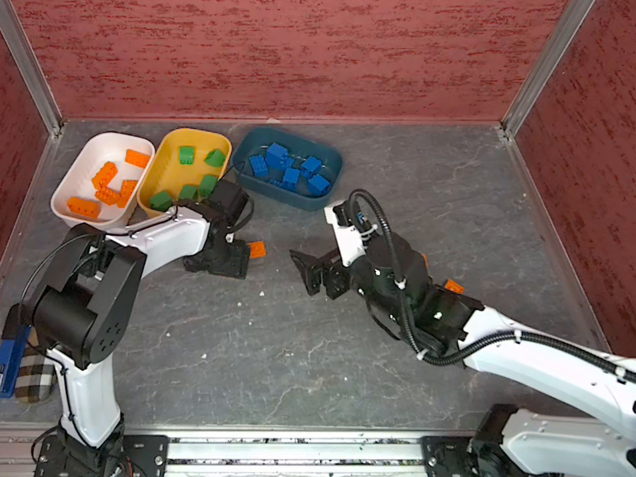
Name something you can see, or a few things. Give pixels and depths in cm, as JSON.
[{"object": "blue stapler", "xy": [7, 363], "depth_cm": 82.2}]
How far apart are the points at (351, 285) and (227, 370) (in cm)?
31.1
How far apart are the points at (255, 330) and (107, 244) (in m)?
0.446
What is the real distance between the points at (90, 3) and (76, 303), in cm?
72.2
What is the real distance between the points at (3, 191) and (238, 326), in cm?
60.2
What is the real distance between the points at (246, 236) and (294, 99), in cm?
38.4
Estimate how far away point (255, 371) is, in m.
0.854
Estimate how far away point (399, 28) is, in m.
1.044
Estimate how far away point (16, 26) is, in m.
1.041
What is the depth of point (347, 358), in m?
0.870
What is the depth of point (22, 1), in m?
1.013
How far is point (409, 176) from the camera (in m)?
1.133
